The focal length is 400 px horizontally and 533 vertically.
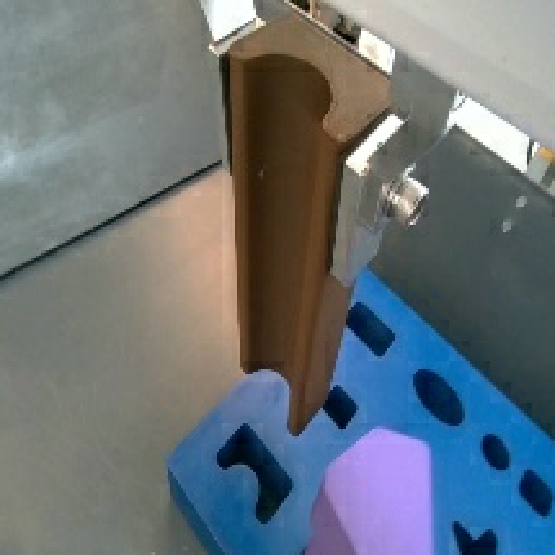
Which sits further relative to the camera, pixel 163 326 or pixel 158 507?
pixel 163 326

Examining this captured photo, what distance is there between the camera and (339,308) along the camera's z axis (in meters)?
0.167

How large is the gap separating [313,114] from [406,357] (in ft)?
0.843

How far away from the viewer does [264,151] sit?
0.486 ft

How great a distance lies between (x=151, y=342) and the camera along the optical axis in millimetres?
386

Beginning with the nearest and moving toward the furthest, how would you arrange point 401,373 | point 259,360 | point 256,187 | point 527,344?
point 256,187 < point 259,360 < point 401,373 < point 527,344

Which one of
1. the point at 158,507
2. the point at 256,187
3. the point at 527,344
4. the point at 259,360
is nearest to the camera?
the point at 256,187

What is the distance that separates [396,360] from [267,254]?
0.686 feet

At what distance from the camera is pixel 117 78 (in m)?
0.467

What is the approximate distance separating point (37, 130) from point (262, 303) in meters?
0.354

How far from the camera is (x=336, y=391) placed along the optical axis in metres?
0.332

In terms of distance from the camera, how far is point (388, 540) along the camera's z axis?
0.172 metres

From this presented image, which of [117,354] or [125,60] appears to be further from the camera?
[125,60]

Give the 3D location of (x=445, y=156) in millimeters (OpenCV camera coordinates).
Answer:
(161, -87, 385)

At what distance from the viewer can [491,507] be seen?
11.43 inches

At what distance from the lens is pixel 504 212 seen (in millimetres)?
358

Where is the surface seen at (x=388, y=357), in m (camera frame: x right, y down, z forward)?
(0.096, 0.052, 0.348)

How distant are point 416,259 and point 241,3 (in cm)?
34.1

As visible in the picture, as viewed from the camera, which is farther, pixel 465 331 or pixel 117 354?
pixel 465 331

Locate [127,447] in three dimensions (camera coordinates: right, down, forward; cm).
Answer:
(-12.4, 10.6, 33.2)

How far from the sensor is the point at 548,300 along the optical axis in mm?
346

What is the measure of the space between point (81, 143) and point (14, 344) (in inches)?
6.96

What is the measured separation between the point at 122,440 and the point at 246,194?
9.72 inches
